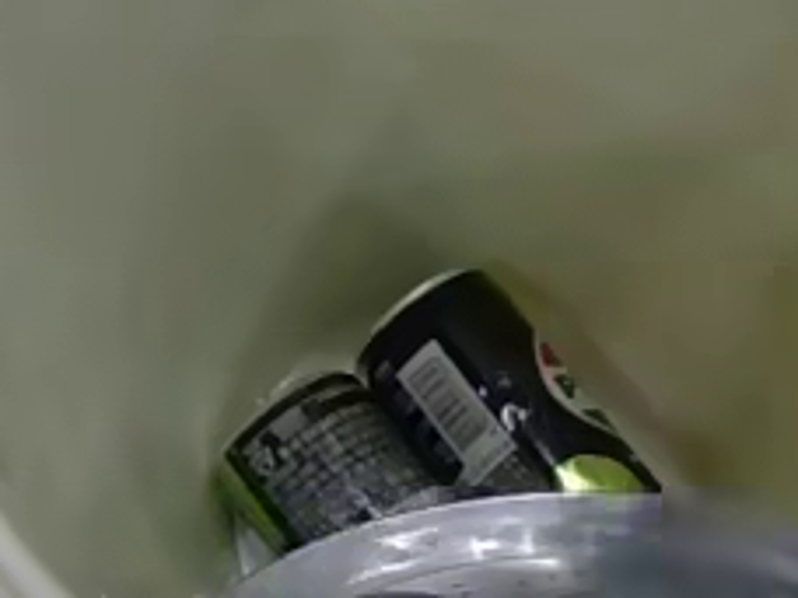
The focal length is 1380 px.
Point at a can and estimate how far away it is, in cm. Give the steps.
Location: (463, 372)
Endpoints: (439, 468), (565, 367)
Apparent size = sqrt((565 - 439)^2 + (468 - 367)^2) = 161 px
True size ≈ 4.8 cm
Depth = focal length * true size / apparent size = 1380 * 4.8 / 161 = 41.1 cm
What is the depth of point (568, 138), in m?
0.373
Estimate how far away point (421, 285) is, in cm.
43.9
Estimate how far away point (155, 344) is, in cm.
34.9
